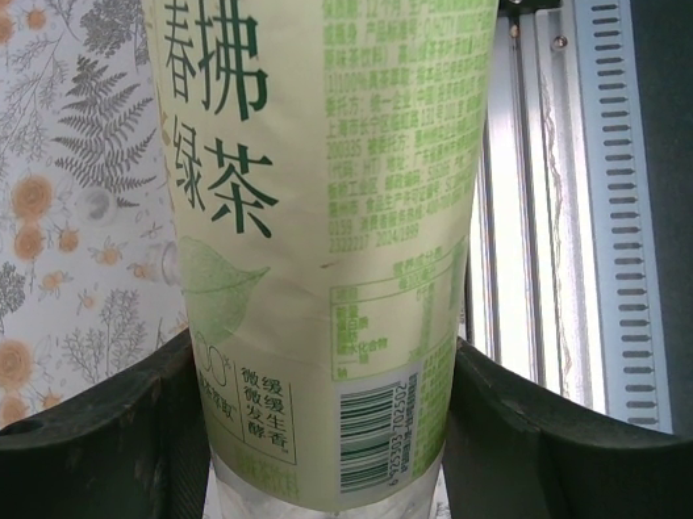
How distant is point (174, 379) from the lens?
10.3 centimetres

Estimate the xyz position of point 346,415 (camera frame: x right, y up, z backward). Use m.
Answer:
(0.000, -0.028, -0.091)

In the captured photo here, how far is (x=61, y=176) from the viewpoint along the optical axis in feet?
1.457

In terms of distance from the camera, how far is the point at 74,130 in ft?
1.475

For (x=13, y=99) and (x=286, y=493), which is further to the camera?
(x=13, y=99)

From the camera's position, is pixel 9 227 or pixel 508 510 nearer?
pixel 508 510

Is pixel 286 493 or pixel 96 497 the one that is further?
pixel 286 493

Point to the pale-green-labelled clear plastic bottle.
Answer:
(325,149)

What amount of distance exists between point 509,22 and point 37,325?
0.464 m

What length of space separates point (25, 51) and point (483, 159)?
430 millimetres

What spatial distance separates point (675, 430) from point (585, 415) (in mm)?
344

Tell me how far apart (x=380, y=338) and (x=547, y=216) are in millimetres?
338

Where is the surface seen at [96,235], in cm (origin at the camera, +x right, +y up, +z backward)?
(-21.5, 2.0, -43.1)

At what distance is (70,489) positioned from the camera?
6.3 centimetres

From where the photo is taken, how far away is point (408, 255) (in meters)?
0.082

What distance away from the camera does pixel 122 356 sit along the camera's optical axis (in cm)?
41.2

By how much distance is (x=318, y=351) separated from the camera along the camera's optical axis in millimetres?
85

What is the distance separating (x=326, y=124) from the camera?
6.9cm
